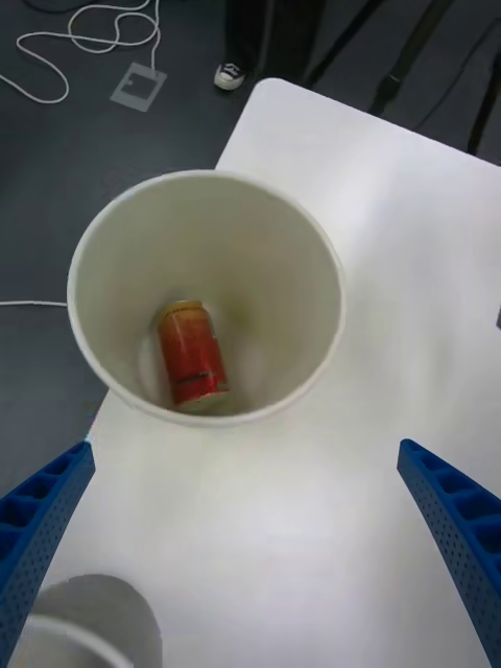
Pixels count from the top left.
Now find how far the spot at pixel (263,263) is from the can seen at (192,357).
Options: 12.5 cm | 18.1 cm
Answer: 12.5 cm
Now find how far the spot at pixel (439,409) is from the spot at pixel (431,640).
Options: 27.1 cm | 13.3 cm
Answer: 27.1 cm
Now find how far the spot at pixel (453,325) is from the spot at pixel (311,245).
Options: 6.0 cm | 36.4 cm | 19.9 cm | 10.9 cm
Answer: 36.4 cm
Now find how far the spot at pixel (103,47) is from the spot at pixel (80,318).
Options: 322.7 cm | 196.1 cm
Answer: 196.1 cm
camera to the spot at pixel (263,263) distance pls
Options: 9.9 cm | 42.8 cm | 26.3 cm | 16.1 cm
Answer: 42.8 cm
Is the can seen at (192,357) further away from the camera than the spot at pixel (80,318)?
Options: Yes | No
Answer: Yes
